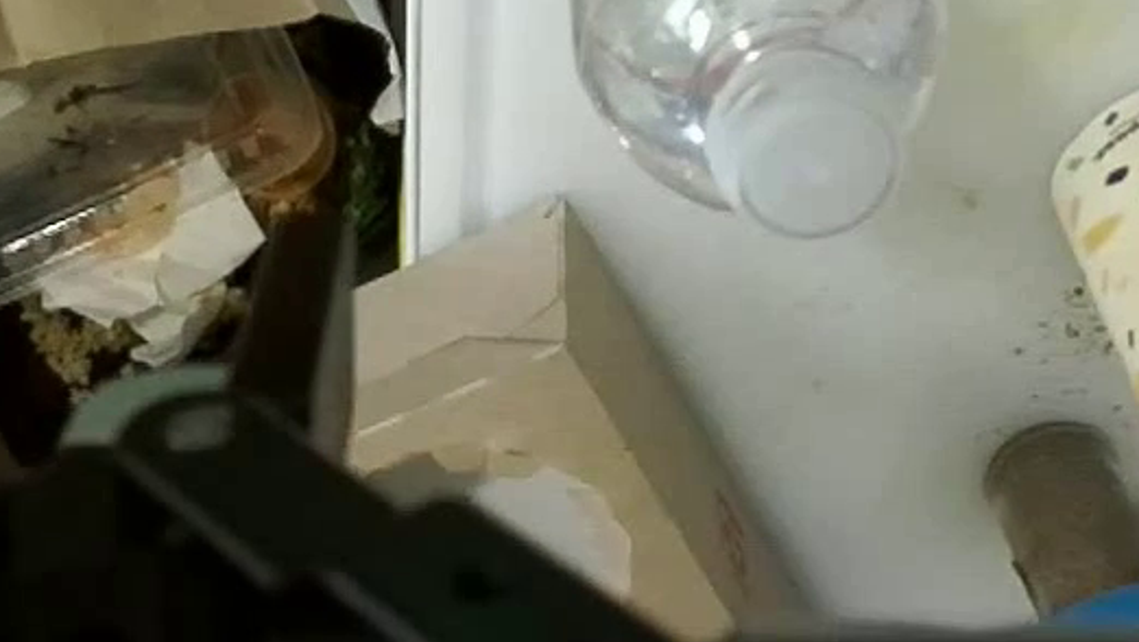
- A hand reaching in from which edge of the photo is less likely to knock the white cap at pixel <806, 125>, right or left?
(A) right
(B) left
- B
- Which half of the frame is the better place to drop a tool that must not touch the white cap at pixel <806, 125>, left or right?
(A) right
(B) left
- B
